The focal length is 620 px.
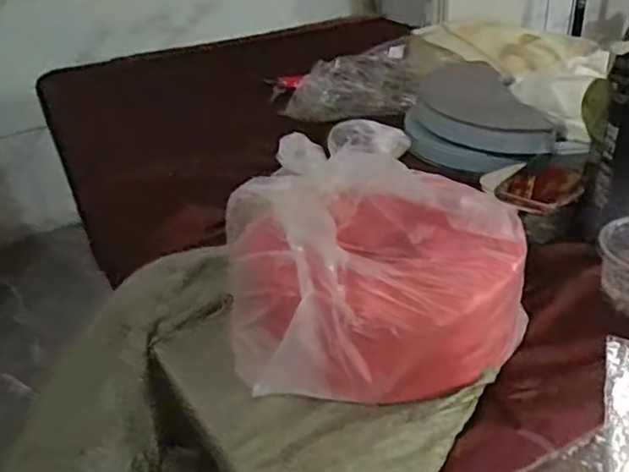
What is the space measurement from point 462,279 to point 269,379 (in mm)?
187

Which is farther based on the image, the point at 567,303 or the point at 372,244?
the point at 567,303

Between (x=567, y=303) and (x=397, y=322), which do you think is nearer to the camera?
(x=397, y=322)

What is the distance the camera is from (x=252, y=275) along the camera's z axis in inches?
21.93

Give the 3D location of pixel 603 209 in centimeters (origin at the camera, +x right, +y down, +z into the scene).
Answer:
(35.0, -3.2, 75.2)

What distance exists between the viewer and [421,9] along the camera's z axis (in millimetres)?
2006

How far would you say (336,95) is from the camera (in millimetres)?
1109

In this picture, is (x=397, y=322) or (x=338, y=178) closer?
(x=397, y=322)

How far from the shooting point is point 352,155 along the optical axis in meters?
0.625

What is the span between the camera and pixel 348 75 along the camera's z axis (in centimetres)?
108.5

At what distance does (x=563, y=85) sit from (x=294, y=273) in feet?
1.987

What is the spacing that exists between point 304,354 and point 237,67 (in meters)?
0.734

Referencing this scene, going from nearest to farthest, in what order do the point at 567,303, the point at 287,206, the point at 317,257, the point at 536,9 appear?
the point at 317,257, the point at 287,206, the point at 567,303, the point at 536,9

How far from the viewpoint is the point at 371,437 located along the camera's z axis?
1.784ft

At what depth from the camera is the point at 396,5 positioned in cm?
206.3

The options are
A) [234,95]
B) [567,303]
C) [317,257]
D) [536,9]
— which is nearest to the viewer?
[317,257]

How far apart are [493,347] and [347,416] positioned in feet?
0.508

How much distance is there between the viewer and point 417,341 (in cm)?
53.8

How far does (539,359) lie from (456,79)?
1.634 ft

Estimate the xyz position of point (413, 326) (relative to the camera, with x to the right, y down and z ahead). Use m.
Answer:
(0.086, 0.078, 0.536)

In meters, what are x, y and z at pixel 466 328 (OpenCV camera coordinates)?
(0.136, 0.083, 0.554)

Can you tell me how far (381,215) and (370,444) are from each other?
203mm

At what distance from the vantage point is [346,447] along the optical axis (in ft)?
1.796
